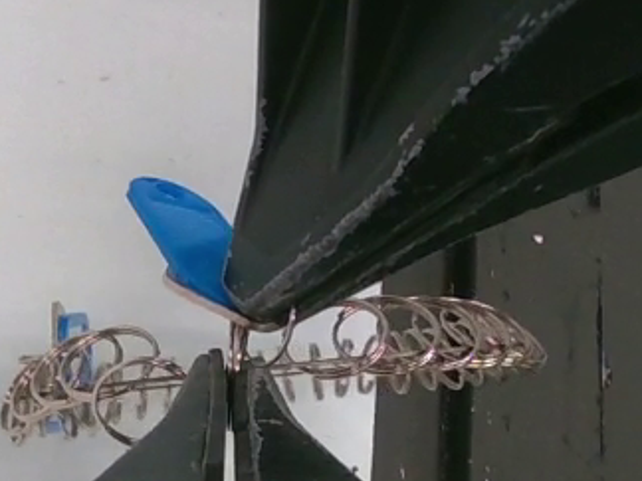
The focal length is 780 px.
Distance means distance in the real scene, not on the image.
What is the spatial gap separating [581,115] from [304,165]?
4.0cm

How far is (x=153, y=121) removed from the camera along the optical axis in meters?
0.35

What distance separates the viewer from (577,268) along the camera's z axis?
1.228ft

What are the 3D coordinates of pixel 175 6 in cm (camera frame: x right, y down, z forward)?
(-7.0, -11.2, 37.1)

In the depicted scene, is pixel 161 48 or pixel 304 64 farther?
pixel 161 48

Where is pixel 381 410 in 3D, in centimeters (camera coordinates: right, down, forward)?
(2.6, 7.5, 34.3)

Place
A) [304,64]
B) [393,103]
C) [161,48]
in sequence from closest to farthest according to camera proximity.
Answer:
1. [393,103]
2. [304,64]
3. [161,48]

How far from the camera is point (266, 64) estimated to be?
0.12 meters

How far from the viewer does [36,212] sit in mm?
330

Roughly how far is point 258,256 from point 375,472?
0.24 metres

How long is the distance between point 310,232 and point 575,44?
45mm

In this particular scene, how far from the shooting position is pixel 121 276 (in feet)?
1.09

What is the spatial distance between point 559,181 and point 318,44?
42 millimetres

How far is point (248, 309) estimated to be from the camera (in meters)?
0.13

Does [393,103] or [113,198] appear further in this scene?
[113,198]

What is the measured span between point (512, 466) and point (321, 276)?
0.848 feet

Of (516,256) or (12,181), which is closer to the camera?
(12,181)

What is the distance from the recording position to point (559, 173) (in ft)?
0.33

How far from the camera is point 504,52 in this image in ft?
0.26

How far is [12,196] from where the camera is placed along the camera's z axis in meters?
0.33

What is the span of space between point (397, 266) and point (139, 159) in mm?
252

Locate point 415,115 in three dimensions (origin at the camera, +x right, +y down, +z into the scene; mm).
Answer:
(11, -14, 91)

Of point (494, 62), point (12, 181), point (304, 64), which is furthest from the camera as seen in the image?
point (12, 181)
